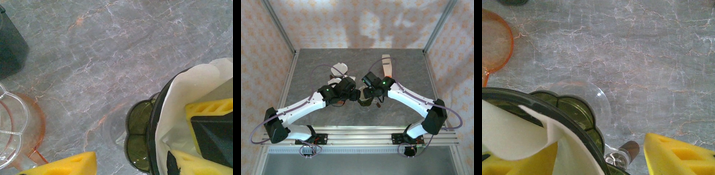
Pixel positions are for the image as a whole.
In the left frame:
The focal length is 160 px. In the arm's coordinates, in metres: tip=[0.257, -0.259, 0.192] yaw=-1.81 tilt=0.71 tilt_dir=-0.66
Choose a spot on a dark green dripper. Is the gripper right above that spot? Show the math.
Dark green dripper: pixel (140, 127)
Going straight down, the gripper lands at: (95, 141)
Offset right in the image ~ 0.030 m
Offset up in the image ~ 0.019 m
Image right, in the arm's axes = (cos(yaw), sin(yaw)) = (cos(-1.81), sin(-1.81)) = (-0.237, -0.972)
Image up, in the arm's axes = (-sin(yaw), cos(yaw)) = (0.972, -0.237)
Move = offset right * image right + offset up * image up = 0.030 * (-0.237, -0.972) + 0.019 * (0.972, -0.237) = (0.011, -0.034) m
Target = tip + move = (0.257, -0.259) + (0.011, -0.034) = (0.268, -0.293) m
Length of the move = sqrt(0.011**2 + (-0.034)**2) = 0.036 m
Lined up (within 0.02 m)? 0.036 >= 0.02, so no
